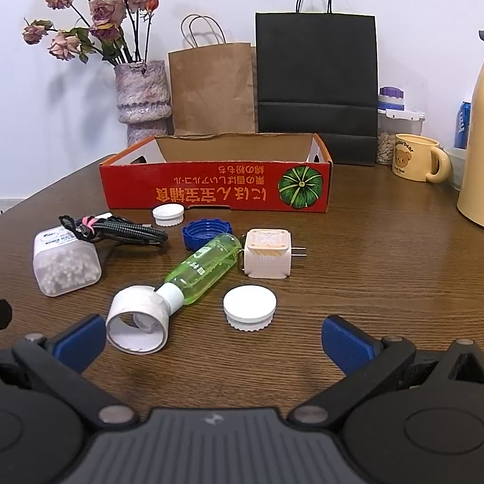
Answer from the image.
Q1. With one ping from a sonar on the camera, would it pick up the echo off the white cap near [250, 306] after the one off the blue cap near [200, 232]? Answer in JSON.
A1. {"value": "no"}

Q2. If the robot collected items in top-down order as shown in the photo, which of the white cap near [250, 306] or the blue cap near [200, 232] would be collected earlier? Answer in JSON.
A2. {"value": "the blue cap"}

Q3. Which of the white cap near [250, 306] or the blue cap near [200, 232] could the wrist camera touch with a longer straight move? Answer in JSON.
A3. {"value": "the blue cap"}

